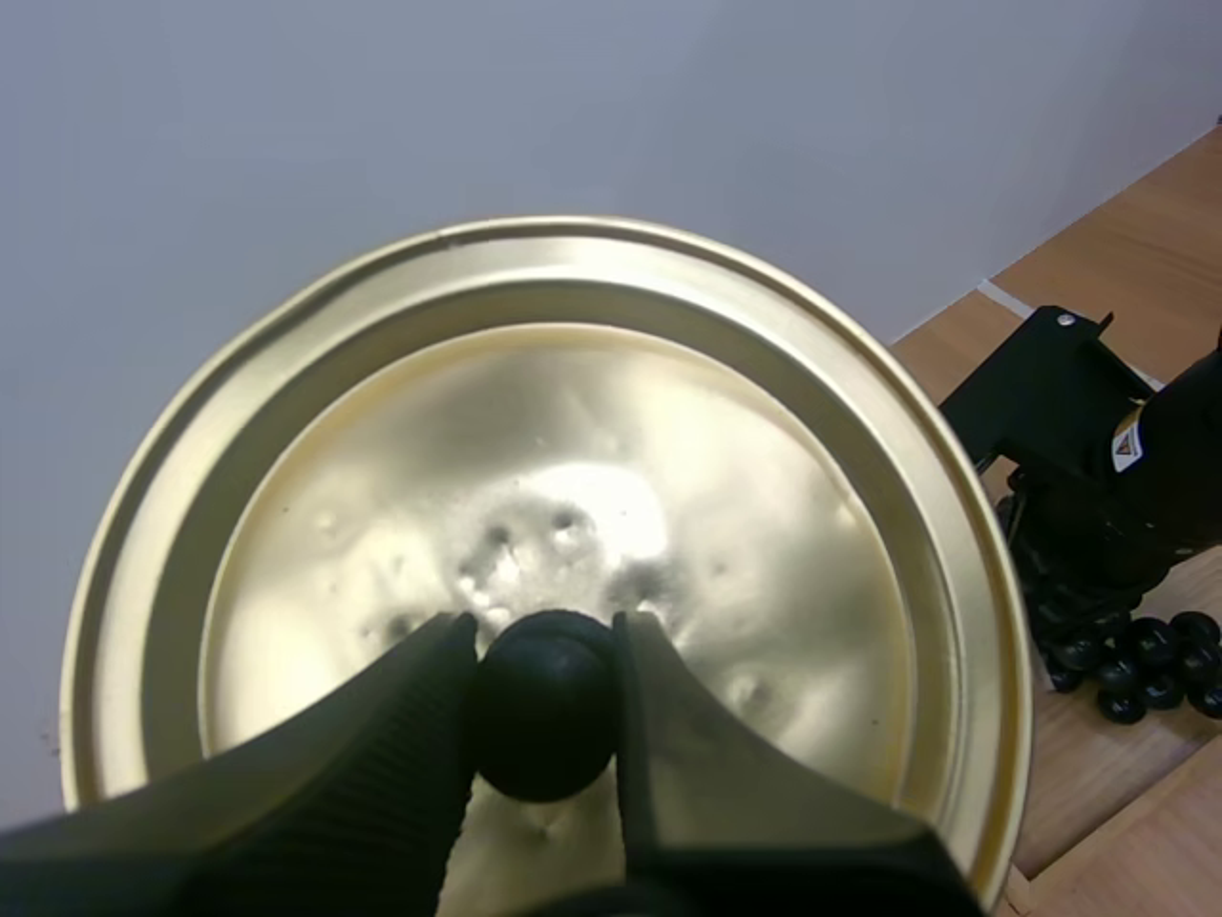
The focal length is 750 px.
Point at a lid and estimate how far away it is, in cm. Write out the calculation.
Position in the image: (506, 419)
Edges: (119, 488), (1015, 584)
Size in pixels = sqrt((1015 - 119)^2 + (584 - 488)^2) = 901 px
Real size: about 16.5 cm
Depth = focal length * real size / size in pixels = 750 * 16.5 / 901 = 13.7 cm
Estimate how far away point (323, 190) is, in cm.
28.1
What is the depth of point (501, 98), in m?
0.294
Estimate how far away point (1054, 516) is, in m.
0.334
